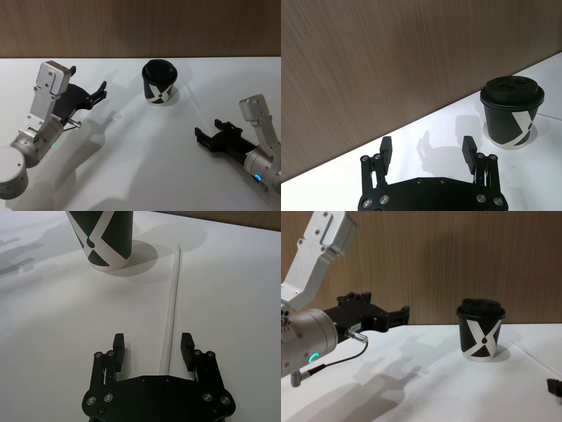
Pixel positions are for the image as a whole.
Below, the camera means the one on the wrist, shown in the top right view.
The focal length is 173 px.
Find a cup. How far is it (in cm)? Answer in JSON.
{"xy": [511, 115], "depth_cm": 23.8}
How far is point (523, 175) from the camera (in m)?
0.237
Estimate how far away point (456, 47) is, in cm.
39.9
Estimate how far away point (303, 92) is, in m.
0.298
